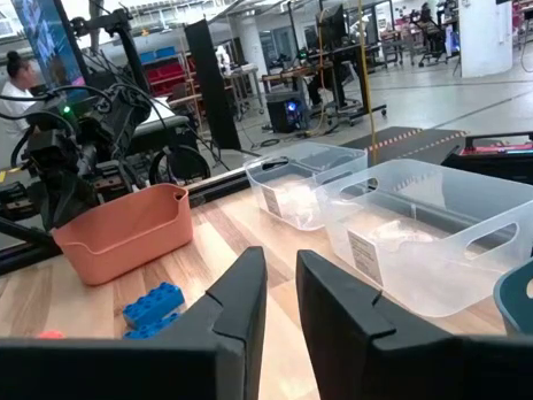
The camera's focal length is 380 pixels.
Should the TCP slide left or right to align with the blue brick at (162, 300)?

left

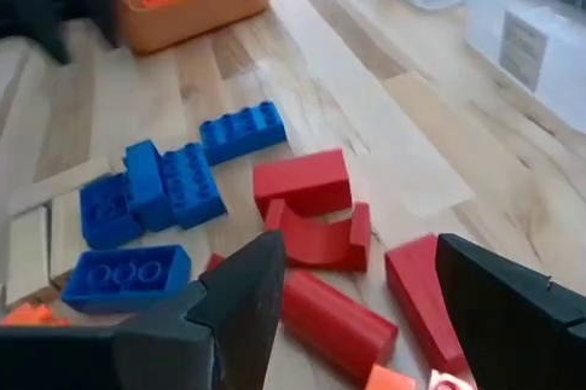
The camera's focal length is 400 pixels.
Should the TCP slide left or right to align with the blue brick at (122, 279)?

left

